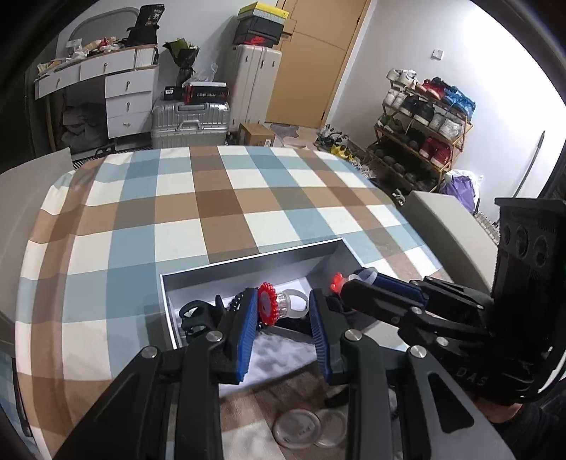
Q: What depth would a depth sensor at the camera report for the grey box lid at (446, 230)?
A: around 37.4 centimeters
Q: What distance is the shoe rack at (421, 131) from the camera at?
A: around 118.2 centimeters
Q: What distance separates the grey box lid at (446, 230) from the shoe rack at (421, 131)?
A: around 128.4 centimeters
Q: How far back from the lens is the grey open box at (248, 269)?
A: around 18.9 centimeters
Q: Point (419, 395) closer than point (392, 258)? Yes or no?
A: yes
Q: Okay, point (364, 171) versus point (142, 182): which one's closer to the camera?
A: point (142, 182)
Q: What distance is point (230, 331) from the camera at?
A: around 8.1 centimeters
